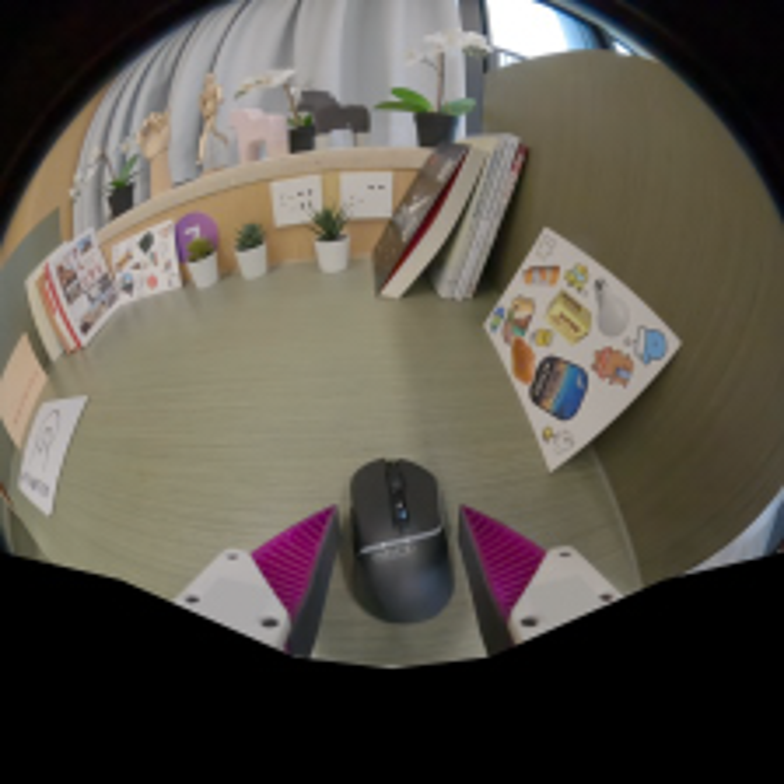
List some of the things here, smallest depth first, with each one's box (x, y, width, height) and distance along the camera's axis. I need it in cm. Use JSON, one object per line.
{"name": "black computer mouse", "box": [350, 458, 105, 165], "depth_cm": 14.3}
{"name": "white paper card", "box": [483, 228, 199, 244], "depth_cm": 22.2}
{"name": "book", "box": [374, 144, 112, 154], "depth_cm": 29.0}
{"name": "book", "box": [430, 133, 88, 165], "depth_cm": 38.3}
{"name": "book", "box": [455, 144, 73, 157], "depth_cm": 39.0}
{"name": "purple round card", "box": [175, 214, 42, 48], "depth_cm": 41.2}
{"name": "small potted succulent", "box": [189, 238, 28, 49], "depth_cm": 42.2}
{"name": "white power outlet", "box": [273, 175, 49, 53], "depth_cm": 42.3}
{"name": "small potted succulent", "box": [308, 206, 42, 67], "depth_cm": 42.8}
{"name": "white power outlet", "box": [340, 172, 52, 48], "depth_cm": 43.1}
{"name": "small potted succulent", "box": [234, 224, 32, 56], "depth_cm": 43.2}

